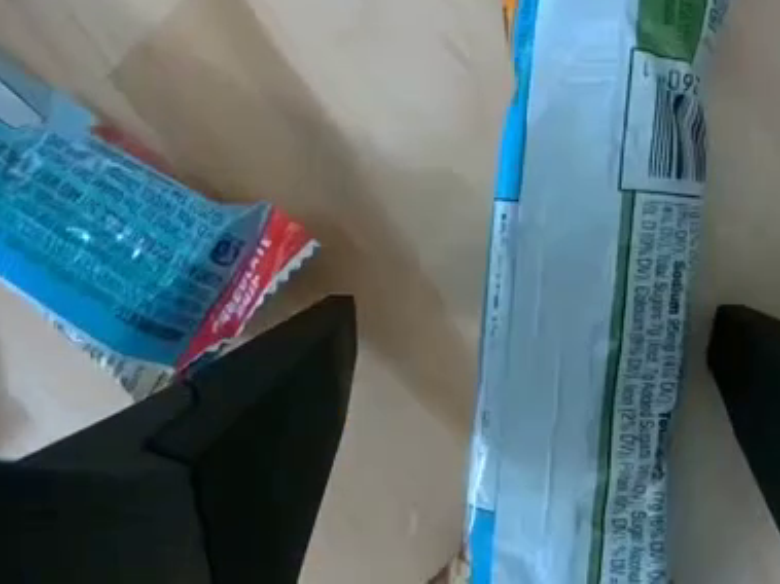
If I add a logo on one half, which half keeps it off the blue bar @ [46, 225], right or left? right
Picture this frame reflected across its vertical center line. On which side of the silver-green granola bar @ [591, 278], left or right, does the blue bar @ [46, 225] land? right
